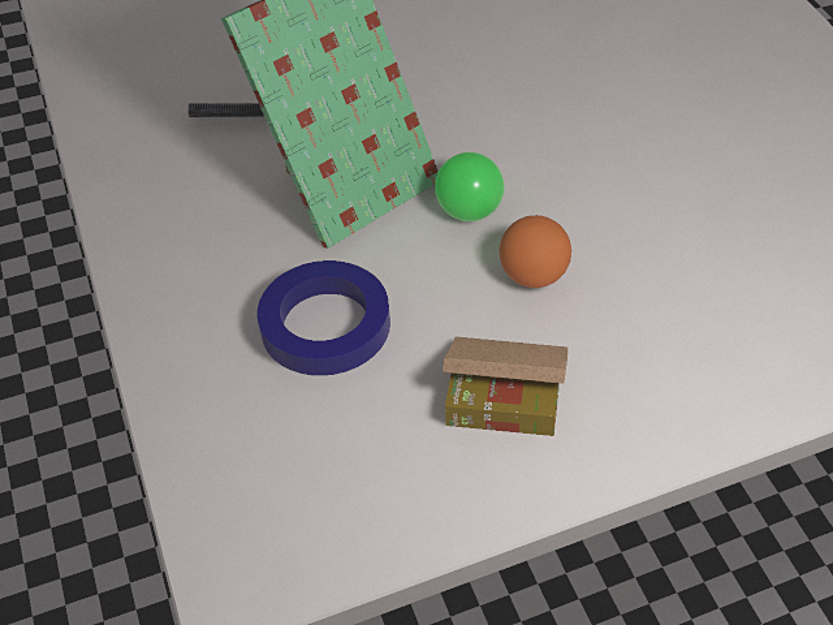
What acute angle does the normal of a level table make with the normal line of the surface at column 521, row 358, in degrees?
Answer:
35
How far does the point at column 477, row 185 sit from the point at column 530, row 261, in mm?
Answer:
104
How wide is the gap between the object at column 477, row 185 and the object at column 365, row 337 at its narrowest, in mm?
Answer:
104
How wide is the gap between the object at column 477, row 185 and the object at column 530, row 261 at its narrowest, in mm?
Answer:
40
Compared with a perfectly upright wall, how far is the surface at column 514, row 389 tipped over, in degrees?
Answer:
90
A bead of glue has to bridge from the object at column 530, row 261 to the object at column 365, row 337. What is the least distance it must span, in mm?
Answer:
108
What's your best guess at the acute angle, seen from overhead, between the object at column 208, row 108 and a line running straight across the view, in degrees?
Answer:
1
